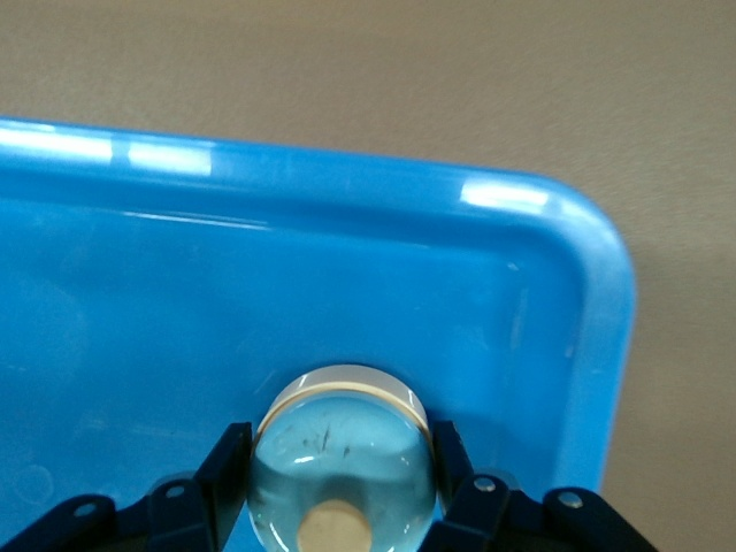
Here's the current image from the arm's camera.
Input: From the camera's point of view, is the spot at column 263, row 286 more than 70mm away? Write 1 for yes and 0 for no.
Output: 1
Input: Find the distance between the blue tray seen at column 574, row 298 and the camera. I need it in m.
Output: about 0.128m
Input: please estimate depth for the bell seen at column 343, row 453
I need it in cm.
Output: about 12.2cm
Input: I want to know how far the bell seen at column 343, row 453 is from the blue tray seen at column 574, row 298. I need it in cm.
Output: about 7.9cm
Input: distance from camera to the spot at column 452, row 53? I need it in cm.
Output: about 14.6cm
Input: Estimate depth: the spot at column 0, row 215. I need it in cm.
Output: about 15.5cm
